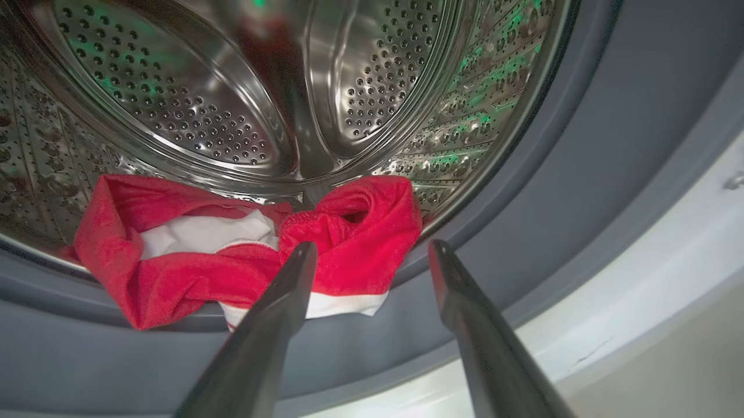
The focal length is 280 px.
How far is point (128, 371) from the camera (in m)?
0.148
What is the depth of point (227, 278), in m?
0.184
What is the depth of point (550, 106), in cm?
13.6
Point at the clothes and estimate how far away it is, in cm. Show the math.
Pixel: (174, 278)
Edge pixels: (77, 252), (407, 253)
Size in the image = √((407 − 77)² + (253 − 252)²) = 330 px
Real size ≈ 20.6 cm
Depth = focal length × real size ÷ size in the image = 280 × 20.6 ÷ 330 = 17.5 cm
